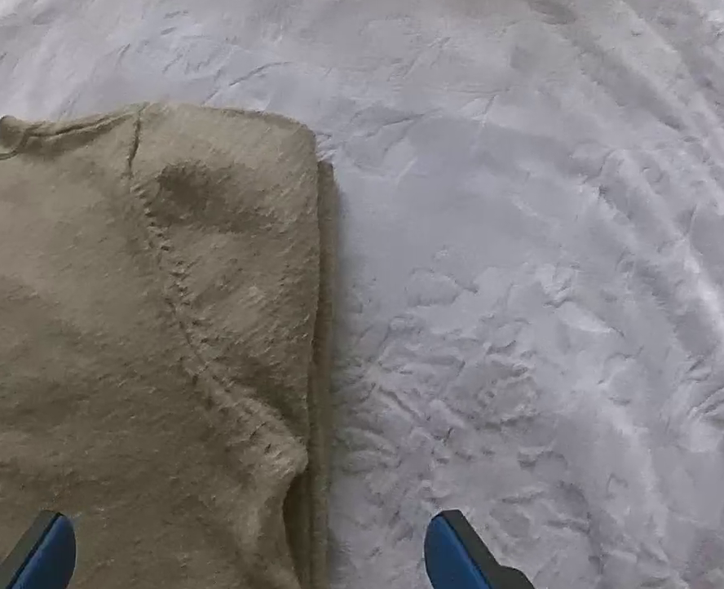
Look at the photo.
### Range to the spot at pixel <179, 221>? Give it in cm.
approximately 20.0 centimeters

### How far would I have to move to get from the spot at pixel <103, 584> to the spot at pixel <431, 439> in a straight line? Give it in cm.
approximately 14.9 centimeters

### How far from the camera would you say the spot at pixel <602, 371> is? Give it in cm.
approximately 22.0 centimeters

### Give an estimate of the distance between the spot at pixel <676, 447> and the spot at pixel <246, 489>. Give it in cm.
approximately 20.7 centimeters

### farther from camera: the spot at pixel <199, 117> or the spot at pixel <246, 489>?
the spot at pixel <199, 117>

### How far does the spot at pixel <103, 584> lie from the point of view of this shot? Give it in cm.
approximately 15.2 centimeters

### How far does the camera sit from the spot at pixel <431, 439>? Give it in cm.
approximately 20.8 centimeters

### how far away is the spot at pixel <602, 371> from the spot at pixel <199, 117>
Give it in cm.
approximately 22.5 centimeters

